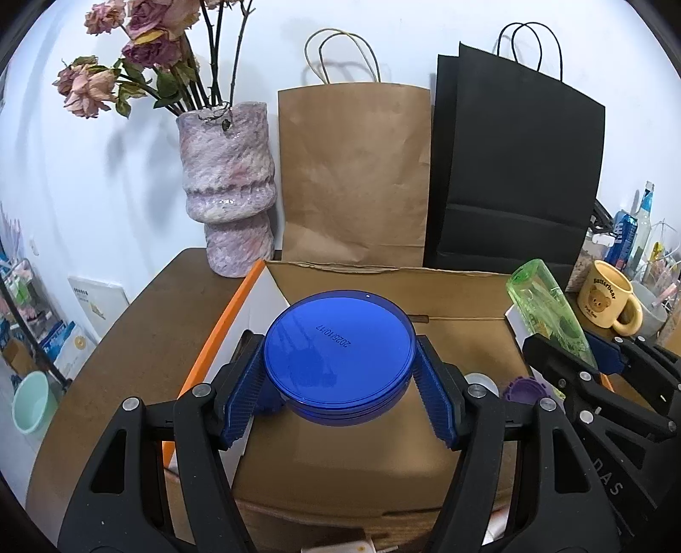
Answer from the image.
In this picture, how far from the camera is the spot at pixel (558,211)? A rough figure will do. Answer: 253 millimeters
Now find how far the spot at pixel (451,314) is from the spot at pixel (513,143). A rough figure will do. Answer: 219 millimeters
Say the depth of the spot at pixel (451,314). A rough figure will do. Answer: 287 millimeters
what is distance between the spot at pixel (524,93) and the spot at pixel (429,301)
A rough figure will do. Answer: 280 millimeters
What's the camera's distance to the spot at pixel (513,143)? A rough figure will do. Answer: 227 millimeters
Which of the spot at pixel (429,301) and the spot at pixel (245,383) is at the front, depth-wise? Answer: The spot at pixel (245,383)
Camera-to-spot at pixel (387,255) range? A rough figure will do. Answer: 347 millimeters
